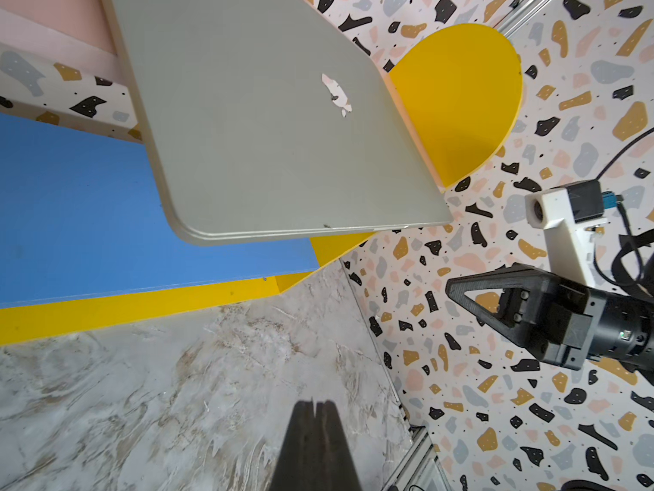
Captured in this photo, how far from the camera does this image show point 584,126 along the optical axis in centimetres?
58.0

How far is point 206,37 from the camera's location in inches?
5.64

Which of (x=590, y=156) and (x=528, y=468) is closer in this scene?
(x=590, y=156)

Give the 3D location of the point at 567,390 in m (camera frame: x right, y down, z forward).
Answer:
(0.504, 0.284, 0.619)

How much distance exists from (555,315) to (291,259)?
37.6 centimetres

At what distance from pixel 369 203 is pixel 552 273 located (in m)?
0.182

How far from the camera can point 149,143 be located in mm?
97

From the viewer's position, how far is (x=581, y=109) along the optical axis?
1.900 ft

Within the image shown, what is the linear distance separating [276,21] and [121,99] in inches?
13.17

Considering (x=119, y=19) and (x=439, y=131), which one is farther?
(x=439, y=131)

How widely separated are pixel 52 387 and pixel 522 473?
0.926m

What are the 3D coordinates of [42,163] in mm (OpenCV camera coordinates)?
(-314, -85, 312)

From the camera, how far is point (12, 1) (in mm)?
93

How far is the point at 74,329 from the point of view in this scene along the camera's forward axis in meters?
0.372

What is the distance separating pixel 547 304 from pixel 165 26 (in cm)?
31.8

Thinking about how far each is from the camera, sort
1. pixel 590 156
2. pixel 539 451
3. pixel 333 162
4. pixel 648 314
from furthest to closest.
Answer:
pixel 539 451, pixel 590 156, pixel 648 314, pixel 333 162

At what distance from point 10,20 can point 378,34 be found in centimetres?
54.6

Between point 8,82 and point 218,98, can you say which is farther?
point 8,82

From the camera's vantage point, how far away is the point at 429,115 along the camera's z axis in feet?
1.364

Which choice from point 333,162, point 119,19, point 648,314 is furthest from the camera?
point 648,314

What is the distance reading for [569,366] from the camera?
23.7cm

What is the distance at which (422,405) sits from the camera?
2.673 ft

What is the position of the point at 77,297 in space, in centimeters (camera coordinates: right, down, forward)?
(-25.2, 4.9, 28.4)
